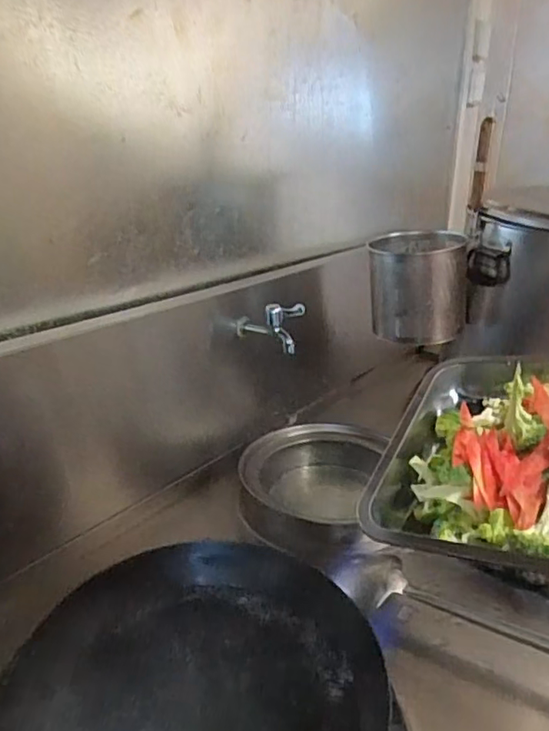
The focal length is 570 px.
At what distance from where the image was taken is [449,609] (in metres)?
0.714

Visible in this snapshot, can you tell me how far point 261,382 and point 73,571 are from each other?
0.575 metres

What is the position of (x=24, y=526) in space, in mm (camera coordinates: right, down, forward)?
(-374, 241, 852)

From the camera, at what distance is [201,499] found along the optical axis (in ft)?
3.392

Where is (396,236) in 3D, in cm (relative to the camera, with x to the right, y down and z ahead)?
(23.9, -25.3, 111.7)

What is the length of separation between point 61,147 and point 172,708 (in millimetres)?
728

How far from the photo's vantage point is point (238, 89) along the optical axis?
1.087 metres

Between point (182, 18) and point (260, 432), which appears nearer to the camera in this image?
point (182, 18)

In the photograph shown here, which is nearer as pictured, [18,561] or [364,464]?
[18,561]

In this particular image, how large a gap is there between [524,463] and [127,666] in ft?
1.419

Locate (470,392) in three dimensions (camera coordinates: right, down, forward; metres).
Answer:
(0.220, 0.031, 0.636)

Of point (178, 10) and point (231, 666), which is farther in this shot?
point (178, 10)

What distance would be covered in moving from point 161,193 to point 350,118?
2.068 ft

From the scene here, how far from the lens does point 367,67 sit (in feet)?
4.428

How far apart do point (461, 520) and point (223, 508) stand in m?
0.634

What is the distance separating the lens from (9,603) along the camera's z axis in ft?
2.626

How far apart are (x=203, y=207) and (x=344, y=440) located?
0.518 m

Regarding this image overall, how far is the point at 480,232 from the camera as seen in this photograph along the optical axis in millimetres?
1022

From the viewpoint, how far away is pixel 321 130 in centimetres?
134.8

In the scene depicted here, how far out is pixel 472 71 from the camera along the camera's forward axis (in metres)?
1.656

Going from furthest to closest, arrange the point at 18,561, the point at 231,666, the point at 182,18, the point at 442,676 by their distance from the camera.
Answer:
the point at 182,18 > the point at 18,561 > the point at 442,676 > the point at 231,666

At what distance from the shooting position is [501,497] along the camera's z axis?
45.9 cm

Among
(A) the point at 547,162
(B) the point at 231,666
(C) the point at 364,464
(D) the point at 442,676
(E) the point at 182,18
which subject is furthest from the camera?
(A) the point at 547,162
